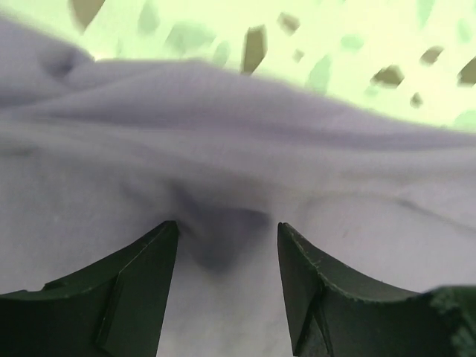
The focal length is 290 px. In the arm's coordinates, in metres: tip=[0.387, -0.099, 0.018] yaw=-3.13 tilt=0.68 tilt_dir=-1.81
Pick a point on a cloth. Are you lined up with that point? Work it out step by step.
Cloth: at (116, 148)
Spot straight below the gripper: (224, 223)
Offset right in the picture: about -0.052 m
Offset up in the picture: about 0.042 m
Picture right, in the arm's axes = (cos(yaw), sin(yaw)) = (cos(-3.13), sin(-3.13)) = (-1.000, -0.012)
Picture up, in the arm's axes = (-sin(yaw), cos(yaw)) = (0.012, -1.000)
Move = offset right * picture right + offset up * picture up = -0.052 * (-1.000, -0.012) + 0.042 * (0.012, -1.000) = (0.053, -0.041) m
Target = tip + move = (0.387, -0.099) + (0.053, -0.041) = (0.440, -0.140) m
Length of the move = sqrt(0.053^2 + (-0.041)^2) = 0.067 m
Lined up (within 0.02 m)? 0.067 >= 0.02, so no
